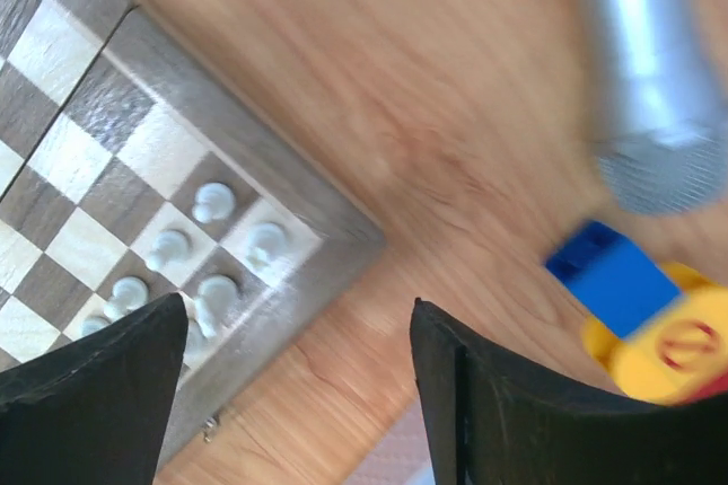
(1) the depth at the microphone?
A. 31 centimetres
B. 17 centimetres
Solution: B.
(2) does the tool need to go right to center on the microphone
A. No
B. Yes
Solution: B.
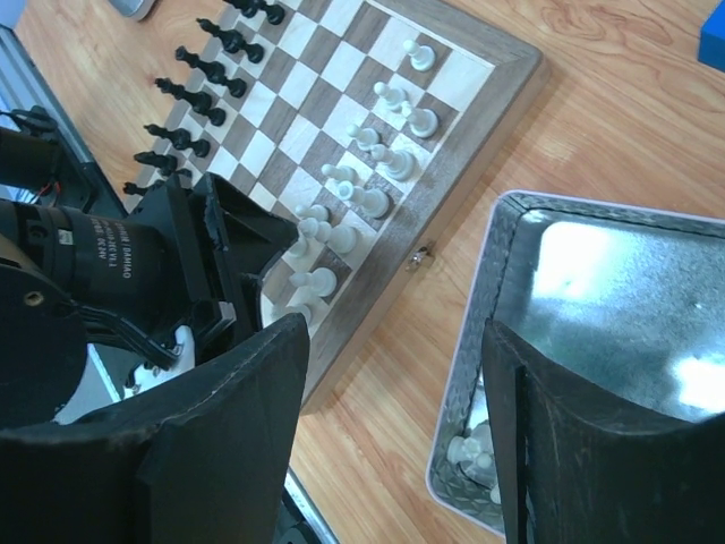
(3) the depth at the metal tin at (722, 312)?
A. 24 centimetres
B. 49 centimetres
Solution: A.
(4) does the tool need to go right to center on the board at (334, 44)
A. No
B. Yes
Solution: A.
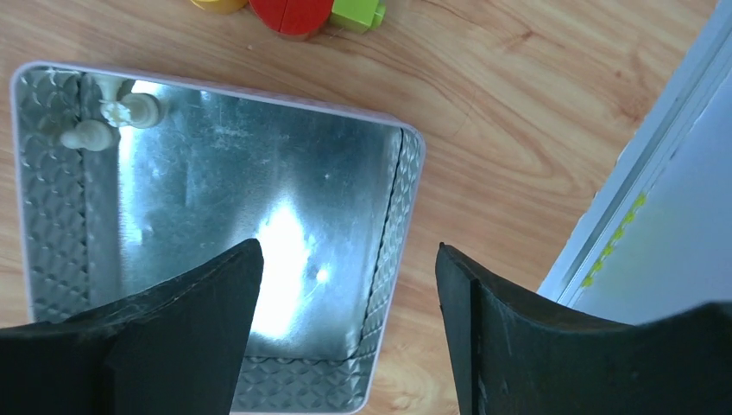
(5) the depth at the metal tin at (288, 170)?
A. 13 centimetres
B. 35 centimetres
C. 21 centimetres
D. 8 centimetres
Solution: C.
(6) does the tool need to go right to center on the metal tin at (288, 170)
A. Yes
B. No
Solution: B.
